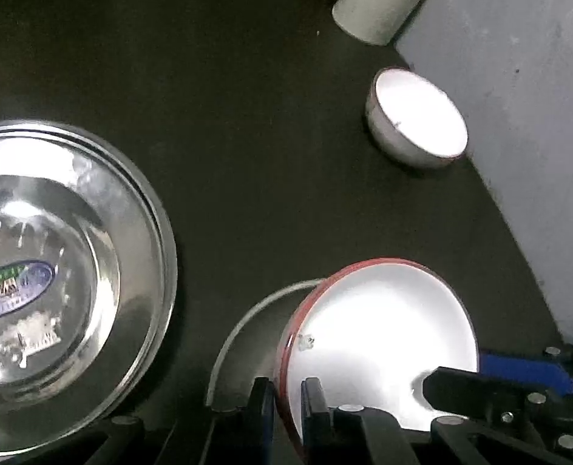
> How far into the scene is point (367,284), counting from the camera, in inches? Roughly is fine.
7 in
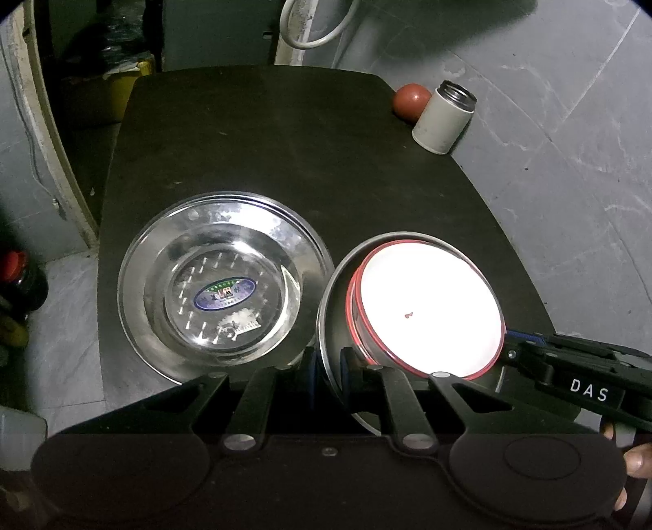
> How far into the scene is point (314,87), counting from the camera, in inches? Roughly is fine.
17 in
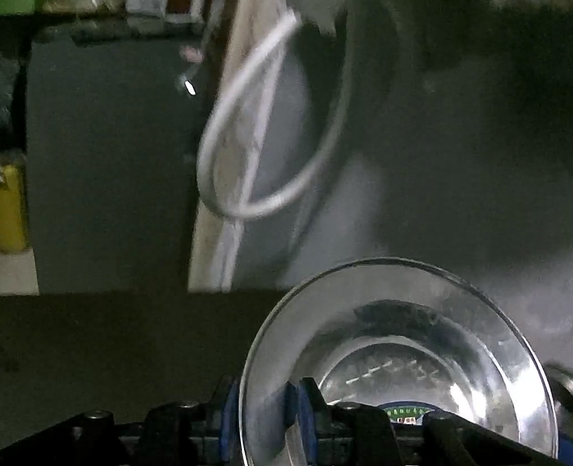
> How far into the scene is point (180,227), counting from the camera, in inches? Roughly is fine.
40 in
